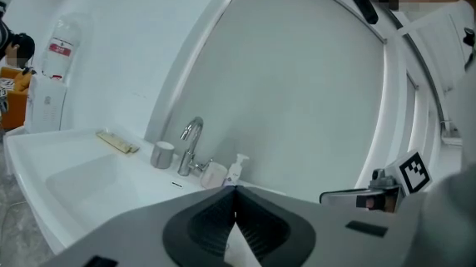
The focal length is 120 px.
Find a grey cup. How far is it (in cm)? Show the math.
Position in the image: (163, 155)
Edge pixels: (152, 152), (173, 157)
Span in the image = sqrt((173 - 152)^2 + (157 - 152)^2) = 22 px
True span: about 8.2 cm
Distance = focal length * true span / span in the image = 120 * 8.2 / 22 = 44.7 cm
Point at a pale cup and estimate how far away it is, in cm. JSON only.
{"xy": [212, 174], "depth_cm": 45.2}
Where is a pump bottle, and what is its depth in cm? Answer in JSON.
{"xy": [235, 167], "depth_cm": 50.2}
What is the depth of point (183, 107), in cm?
69.2
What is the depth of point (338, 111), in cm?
71.6
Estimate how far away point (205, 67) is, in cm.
69.6
